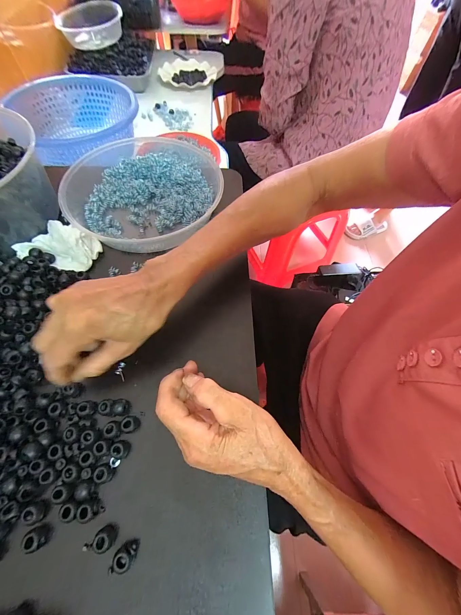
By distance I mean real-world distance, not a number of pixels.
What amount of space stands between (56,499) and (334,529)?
0.765 ft

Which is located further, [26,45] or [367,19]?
[26,45]

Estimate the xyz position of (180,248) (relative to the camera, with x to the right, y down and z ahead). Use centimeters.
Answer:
(-5.3, -6.1, 25.4)

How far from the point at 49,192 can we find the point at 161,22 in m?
1.034

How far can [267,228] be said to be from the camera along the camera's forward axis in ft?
0.898

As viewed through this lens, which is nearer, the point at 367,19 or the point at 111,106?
the point at 367,19

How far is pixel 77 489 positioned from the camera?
0.210 metres

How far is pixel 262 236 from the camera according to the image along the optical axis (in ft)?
0.920

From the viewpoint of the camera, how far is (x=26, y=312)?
0.271 m

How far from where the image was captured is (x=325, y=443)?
13.18 inches

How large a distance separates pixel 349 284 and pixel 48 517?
82.1cm

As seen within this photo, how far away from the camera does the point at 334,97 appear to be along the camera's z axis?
0.576m

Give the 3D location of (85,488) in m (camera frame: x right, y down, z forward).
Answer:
(-0.126, 0.157, 0.211)

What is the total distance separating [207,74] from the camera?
32.24 inches

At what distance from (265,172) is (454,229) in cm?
65.6

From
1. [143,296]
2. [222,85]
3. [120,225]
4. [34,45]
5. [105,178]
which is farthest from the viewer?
[222,85]

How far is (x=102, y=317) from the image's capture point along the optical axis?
0.199 meters

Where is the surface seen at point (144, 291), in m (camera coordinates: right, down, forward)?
(-0.078, -0.015, 0.222)

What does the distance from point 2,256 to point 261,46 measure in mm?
1400

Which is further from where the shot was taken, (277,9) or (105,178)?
(277,9)

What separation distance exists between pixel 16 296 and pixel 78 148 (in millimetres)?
377

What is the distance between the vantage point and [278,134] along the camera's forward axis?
28.37 inches

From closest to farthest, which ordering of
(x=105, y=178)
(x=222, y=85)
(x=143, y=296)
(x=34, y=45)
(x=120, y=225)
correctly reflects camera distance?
(x=143, y=296), (x=120, y=225), (x=105, y=178), (x=34, y=45), (x=222, y=85)
